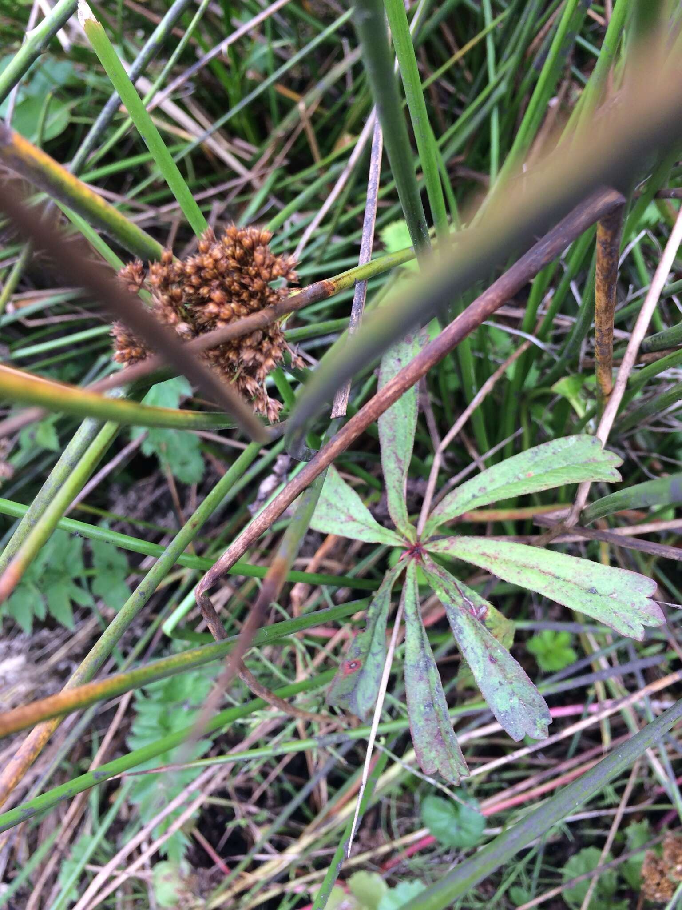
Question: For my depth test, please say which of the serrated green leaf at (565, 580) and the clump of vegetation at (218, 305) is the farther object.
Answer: The serrated green leaf.

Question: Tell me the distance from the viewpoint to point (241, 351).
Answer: 89 mm.

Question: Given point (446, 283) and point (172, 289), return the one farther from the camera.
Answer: Point (172, 289).

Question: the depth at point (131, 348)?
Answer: 92 mm.

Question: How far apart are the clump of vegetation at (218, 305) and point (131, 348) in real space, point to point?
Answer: 13 mm.

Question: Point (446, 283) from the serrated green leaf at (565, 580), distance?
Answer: 64 mm.

